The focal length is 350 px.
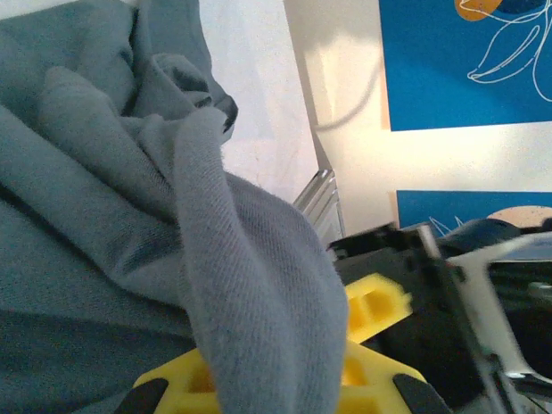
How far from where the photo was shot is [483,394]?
0.134 m

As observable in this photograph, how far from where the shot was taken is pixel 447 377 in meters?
0.145

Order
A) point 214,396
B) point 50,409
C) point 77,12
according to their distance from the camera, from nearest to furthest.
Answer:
point 214,396, point 50,409, point 77,12

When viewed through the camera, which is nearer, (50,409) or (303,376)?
(303,376)

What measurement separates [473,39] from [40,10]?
53.2cm

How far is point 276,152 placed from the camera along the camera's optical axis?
1.737 feet

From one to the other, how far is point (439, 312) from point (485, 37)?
0.511 m

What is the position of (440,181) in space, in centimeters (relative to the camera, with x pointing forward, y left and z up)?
(64.4, -30.2, 4.7)

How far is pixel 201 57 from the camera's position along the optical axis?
1.208 feet

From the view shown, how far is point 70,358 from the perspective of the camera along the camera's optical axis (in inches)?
6.93

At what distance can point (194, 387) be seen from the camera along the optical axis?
64 millimetres

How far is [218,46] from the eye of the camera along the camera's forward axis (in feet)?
1.332

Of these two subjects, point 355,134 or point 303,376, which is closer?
point 303,376

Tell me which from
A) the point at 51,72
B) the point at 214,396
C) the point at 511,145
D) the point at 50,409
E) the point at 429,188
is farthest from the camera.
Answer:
the point at 429,188

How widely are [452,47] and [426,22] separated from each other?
0.054 metres

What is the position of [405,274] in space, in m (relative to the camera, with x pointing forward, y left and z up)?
(0.139, -0.051, -0.027)

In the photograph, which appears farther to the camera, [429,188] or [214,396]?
[429,188]

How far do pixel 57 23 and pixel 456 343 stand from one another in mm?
306

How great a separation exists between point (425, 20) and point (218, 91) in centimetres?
34.8

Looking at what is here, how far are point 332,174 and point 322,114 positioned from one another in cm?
12.6

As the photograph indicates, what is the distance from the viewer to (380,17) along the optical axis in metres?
0.542

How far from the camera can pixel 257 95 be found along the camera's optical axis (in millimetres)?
480

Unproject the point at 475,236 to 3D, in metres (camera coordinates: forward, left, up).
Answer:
(0.204, -0.117, -0.018)
